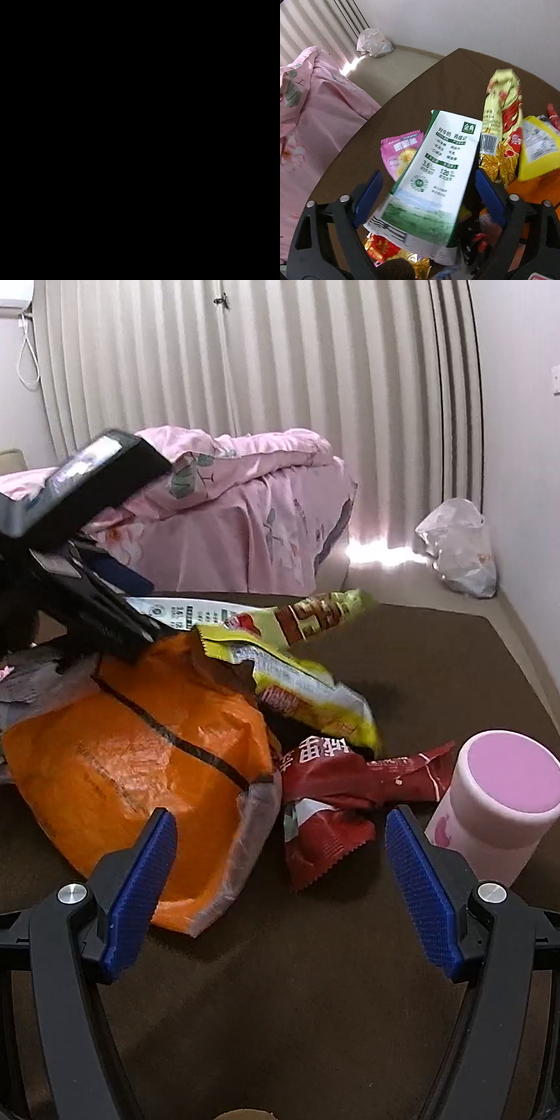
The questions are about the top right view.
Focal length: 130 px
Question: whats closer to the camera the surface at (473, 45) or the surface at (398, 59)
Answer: the surface at (473, 45)

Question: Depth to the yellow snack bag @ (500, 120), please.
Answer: 11.0 cm

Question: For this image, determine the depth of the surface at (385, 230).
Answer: 8.3 cm

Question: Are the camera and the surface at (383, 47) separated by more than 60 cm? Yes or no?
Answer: yes

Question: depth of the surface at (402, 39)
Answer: 108.5 cm

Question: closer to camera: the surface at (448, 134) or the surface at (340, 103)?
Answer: the surface at (448, 134)

